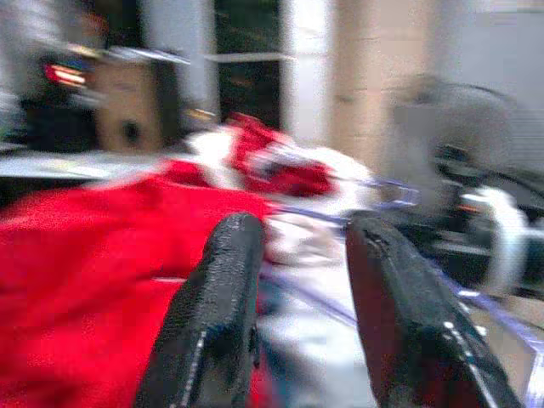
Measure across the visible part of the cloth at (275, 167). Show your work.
Real size ≈ 23.9 cm
Edge pixels: (233, 143), (320, 194)
Apparent size = √((320 - 233)² + (194 - 143)²) = 101 px
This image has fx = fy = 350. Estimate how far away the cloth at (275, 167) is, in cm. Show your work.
Distance = focal length × real size / apparent size = 350 × 23.9 / 101 = 82.8 cm
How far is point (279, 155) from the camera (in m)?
0.753
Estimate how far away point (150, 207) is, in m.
0.361
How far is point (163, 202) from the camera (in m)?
0.368
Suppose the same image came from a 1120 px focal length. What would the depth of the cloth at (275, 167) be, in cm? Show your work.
Distance = focal length × real size / apparent size = 1120 × 23.9 / 101 = 265.0 cm
